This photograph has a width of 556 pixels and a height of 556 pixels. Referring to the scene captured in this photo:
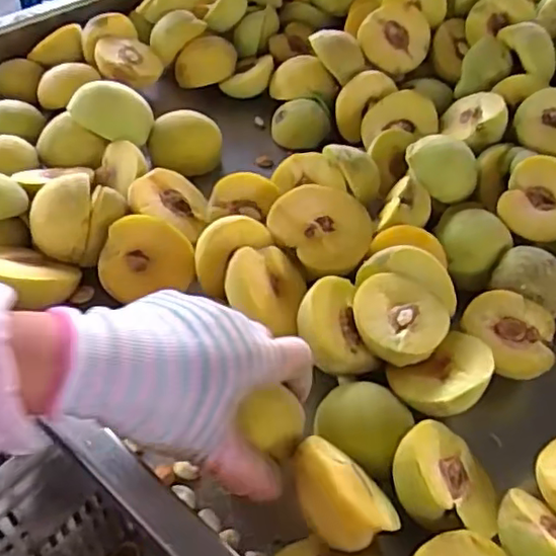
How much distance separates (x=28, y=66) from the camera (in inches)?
25.38

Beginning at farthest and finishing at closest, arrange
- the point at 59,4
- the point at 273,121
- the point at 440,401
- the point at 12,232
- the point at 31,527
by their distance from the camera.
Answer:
1. the point at 59,4
2. the point at 273,121
3. the point at 31,527
4. the point at 12,232
5. the point at 440,401

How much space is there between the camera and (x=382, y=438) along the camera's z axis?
38.1cm

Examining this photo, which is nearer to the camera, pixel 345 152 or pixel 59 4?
pixel 345 152

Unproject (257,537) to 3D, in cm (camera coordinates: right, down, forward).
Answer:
(-1.1, 14.5, 35.8)

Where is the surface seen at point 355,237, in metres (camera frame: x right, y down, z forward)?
(0.060, -0.031, 0.489)

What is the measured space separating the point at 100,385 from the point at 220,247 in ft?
0.591

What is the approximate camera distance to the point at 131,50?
24.96 inches

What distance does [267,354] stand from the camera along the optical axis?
0.337 m

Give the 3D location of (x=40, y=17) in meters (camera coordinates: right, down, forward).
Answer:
(-0.247, -0.270, 0.664)

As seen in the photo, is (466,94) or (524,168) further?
(466,94)

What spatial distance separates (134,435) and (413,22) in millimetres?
496

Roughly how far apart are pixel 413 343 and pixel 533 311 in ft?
0.333

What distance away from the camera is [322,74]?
2.032 feet

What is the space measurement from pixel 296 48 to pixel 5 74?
0.971 ft

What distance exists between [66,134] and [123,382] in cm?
33.5

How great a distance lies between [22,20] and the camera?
0.651 m

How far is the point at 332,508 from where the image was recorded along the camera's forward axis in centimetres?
31.9

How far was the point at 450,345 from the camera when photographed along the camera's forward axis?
16.54 inches

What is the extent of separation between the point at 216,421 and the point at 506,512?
0.533 ft

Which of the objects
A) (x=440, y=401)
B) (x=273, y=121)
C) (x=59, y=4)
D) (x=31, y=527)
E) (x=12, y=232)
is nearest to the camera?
(x=440, y=401)

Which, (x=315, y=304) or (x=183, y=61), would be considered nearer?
(x=315, y=304)

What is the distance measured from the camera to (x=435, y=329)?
0.413m
